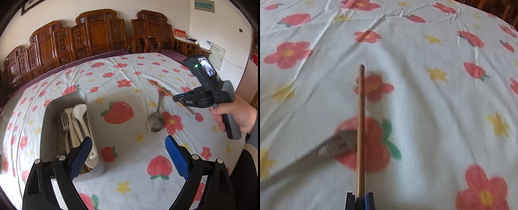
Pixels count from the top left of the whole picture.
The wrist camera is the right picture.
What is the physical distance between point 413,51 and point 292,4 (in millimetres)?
244

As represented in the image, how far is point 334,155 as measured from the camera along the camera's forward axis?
0.445ft

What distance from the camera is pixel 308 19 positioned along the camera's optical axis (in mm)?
271

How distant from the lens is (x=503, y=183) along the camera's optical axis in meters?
0.144

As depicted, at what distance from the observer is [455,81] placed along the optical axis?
0.216m

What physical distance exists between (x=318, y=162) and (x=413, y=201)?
0.230 feet

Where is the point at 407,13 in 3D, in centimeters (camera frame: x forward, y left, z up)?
(32.5, -3.5, 15.8)

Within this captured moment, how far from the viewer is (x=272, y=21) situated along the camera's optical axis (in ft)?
0.872

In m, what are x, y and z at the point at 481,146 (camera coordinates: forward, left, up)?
(0.165, -0.083, -0.032)

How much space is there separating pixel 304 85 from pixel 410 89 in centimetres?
9.9

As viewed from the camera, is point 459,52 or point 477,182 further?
point 459,52

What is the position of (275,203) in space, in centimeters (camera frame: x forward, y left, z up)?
(10.5, 7.3, -6.1)

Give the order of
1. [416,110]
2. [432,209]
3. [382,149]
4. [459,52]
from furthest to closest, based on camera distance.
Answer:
[459,52] → [416,110] → [382,149] → [432,209]

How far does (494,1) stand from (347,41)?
50.1cm

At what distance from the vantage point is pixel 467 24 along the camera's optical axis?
352mm

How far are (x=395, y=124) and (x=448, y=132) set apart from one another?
0.047 m

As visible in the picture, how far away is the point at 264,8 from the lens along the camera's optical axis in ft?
0.991

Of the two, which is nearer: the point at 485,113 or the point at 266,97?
the point at 266,97

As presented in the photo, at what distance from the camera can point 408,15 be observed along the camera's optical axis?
0.317 m

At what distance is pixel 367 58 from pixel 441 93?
3.32 inches

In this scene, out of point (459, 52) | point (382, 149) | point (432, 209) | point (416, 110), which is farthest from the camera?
point (459, 52)

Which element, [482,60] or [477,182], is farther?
[482,60]

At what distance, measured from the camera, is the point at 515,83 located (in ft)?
0.822
